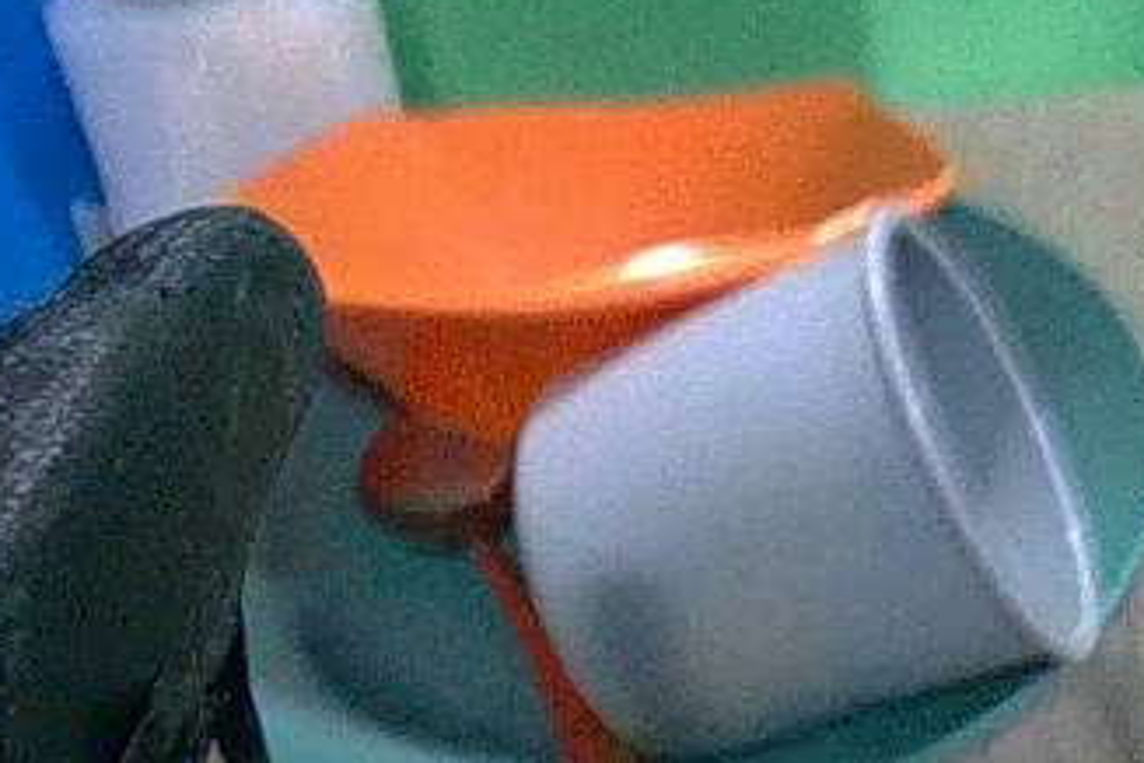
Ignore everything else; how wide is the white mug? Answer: 70 mm
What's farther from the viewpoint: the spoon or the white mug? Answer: The spoon
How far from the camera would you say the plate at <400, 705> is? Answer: 274 mm
